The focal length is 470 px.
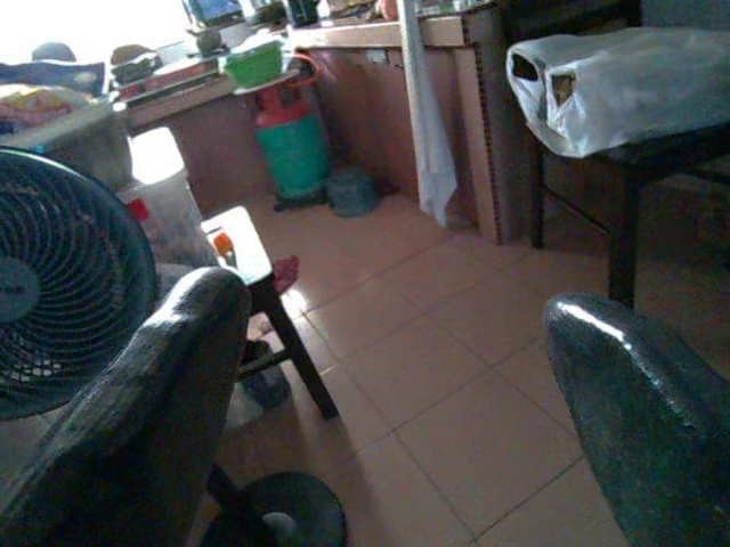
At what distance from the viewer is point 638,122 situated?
87.7 centimetres

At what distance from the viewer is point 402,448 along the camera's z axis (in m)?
0.962

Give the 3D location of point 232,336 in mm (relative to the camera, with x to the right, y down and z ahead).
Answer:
(-28, 13, 94)

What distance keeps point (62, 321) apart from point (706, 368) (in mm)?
523

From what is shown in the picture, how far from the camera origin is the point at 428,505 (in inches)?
33.70

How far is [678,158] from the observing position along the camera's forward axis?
87.9 centimetres

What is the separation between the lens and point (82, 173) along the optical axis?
0.441m

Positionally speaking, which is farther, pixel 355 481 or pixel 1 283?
pixel 355 481

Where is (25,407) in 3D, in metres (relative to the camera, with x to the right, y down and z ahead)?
(-0.333, 0.133, 0.449)

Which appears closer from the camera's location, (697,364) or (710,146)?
(697,364)

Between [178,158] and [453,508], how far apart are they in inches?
30.77

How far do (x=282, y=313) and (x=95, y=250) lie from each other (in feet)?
1.512

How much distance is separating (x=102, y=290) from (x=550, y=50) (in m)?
1.008

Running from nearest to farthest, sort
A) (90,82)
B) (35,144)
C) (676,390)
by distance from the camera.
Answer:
(676,390) → (35,144) → (90,82)

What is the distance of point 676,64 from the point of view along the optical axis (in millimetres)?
852

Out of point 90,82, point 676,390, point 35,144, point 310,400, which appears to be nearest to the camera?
point 676,390

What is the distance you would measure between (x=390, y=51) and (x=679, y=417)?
1.609m

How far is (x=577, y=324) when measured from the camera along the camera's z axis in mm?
88

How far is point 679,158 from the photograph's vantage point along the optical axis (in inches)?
34.64

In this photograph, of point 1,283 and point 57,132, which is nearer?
point 1,283

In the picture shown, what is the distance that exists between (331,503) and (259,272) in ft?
1.487

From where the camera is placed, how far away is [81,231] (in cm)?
44.9

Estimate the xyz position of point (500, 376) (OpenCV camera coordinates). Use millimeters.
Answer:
(293, 238, 1044)
